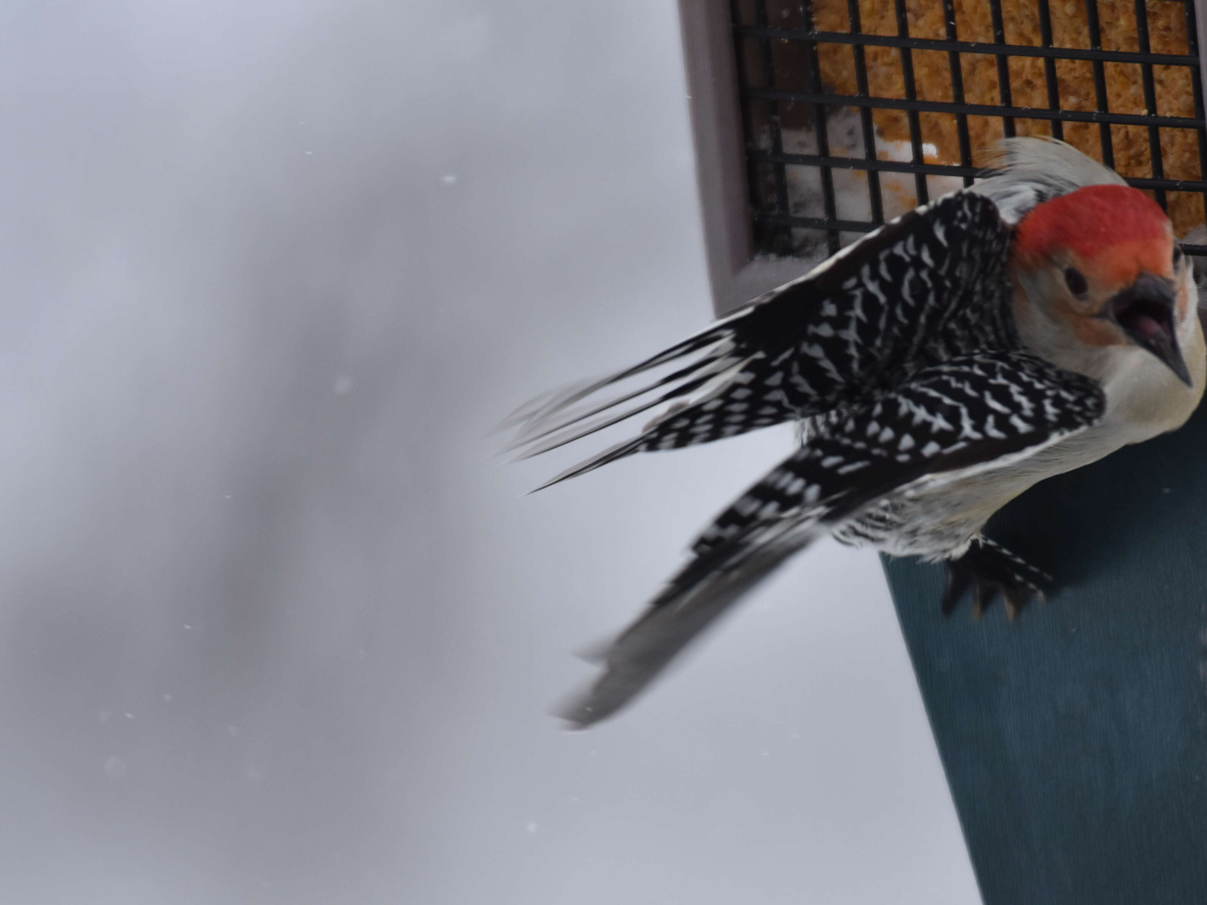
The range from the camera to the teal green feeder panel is 698 mm.
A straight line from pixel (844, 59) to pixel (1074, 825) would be 220 mm long.
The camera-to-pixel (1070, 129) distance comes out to 684 mm.
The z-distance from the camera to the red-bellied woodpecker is 631 mm.
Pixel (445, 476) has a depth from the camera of 938 mm.
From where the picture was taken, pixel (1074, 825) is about 708 mm away.
